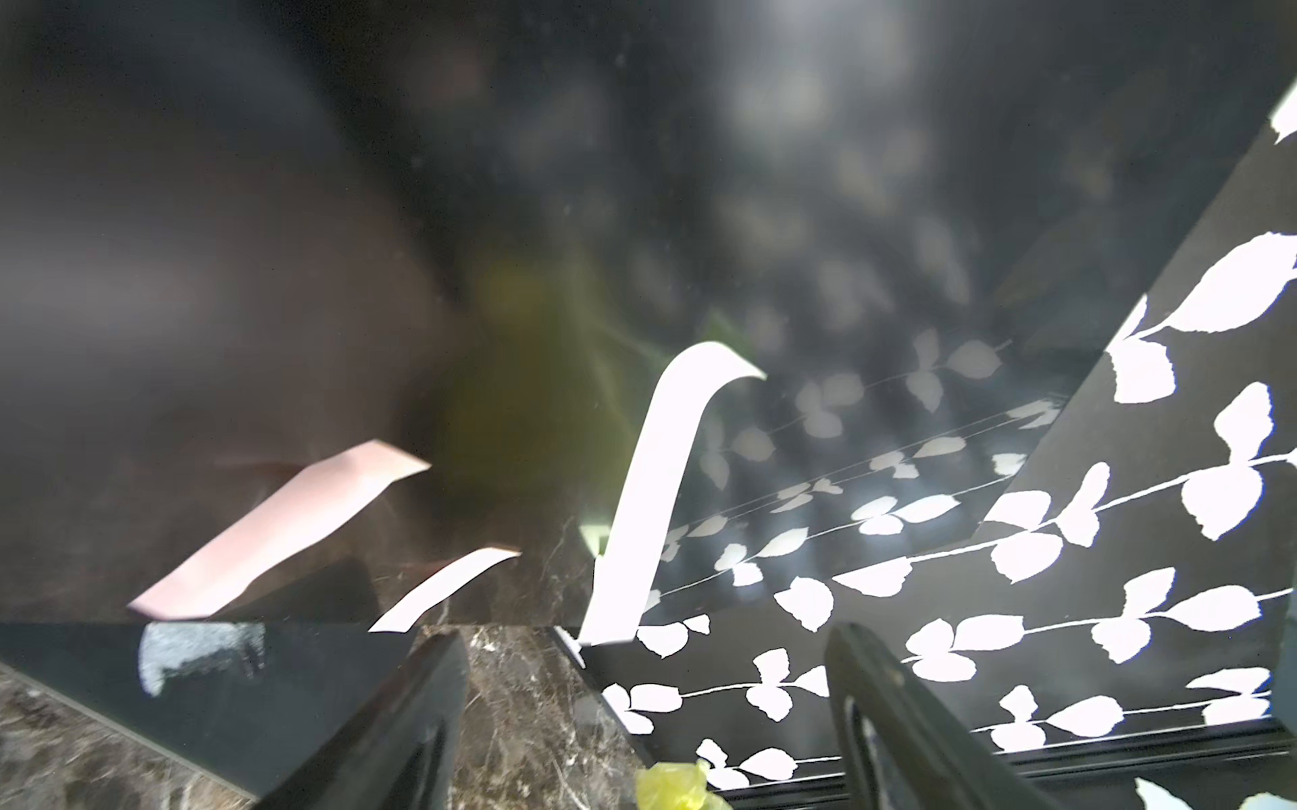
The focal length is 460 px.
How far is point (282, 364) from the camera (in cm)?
9.5
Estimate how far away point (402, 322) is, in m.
0.096
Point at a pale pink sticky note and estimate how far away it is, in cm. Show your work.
Pixel: (330, 491)
Edges: (149, 615), (395, 448)
Size in pixels = sqrt((395 - 149)^2 + (615 - 448)^2) = 297 px
True size: about 8.6 cm
Depth = focal length * true size / size in pixels = 460 * 8.6 / 297 = 13.3 cm
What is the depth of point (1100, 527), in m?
0.556
